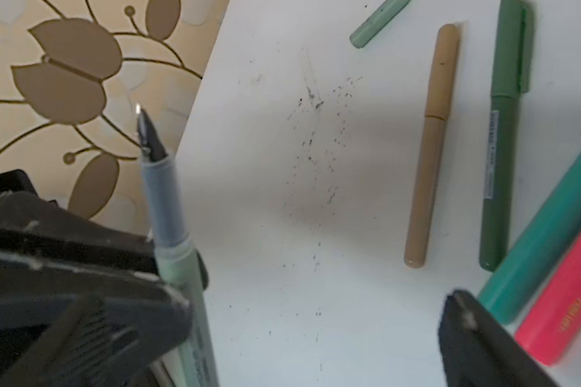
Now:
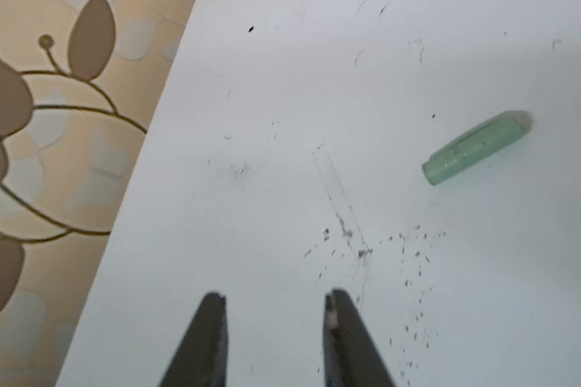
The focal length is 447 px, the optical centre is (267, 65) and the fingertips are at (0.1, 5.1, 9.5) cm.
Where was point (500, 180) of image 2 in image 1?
[394, 34]
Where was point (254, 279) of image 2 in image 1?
[259, 144]
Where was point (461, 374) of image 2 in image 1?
[358, 155]
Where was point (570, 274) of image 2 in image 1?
[420, 80]
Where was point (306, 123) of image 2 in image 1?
[296, 36]
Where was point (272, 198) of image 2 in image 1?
[273, 91]
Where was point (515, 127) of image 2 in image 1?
out of view
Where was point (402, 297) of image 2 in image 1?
[335, 123]
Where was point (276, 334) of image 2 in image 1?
[267, 171]
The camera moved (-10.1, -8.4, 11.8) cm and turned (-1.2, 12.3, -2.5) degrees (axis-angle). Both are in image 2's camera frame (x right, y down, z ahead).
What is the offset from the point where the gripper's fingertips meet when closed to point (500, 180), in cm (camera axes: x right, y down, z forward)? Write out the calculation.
Match in image 1: (394, 34)
Lens distortion: small
With the camera's turn undone = (394, 34) rotated by (1.2, -12.3, 2.5) degrees = (296, 29)
Disparity in x = 296 − 500 = -204 px
Pixels from centre = 296 − 267 = 29 px
Depth = (focal length × move right − pixels from centre × move ahead) ÷ disparity = (447 × (-10.1) − 29 × 11.8) ÷ (-204) = (-4514.7 − 342.2) ÷ (-204) = -4856.9 ÷ (-204) = 23.8 cm
Right of the camera ≈ 12.4 cm
Down from the camera ≈ 5.7 cm
From the fingertips = (right, down, depth) − fingertips = (12.4, 5.7, 23.8) − (0.1, 5.1, 9.5) = (12.3, 0.6, 14.3) cm
Would the fingertips close on that exact spot? no
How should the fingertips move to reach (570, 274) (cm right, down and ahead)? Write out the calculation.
Match in image 1: (420, 80)
Lens distortion: small
With the camera's turn undone = (420, 80) rotated by (1.2, -12.3, 2.5) degrees = (318, 74)
Disparity in x = 318 − 570 = -252 px
Pixels from centre = 318 − 267 = 51 px
Depth = (focal length × move right − pixels from centre × move ahead) ÷ disparity = (447 × (-10.1) − 51 × 11.8) ÷ (-252) = (-4514.7 − 601.8) ÷ (-252) = -5116.5 ÷ (-252) = 20.3 cm
Right of the camera ≈ 13.7 cm
Down from the camera ≈ 8.9 cm
From the fingertips = (right, down, depth) − fingertips = (13.7, 8.9, 20.3) − (0.1, 5.1, 9.5) = (13.6, 3.8, 10.8) cm
Would the fingertips close on that exact spot? no
